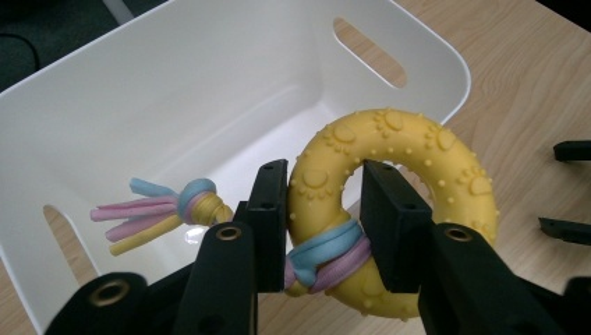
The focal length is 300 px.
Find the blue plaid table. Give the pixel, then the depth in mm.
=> This photo doesn't show any blue plaid table.
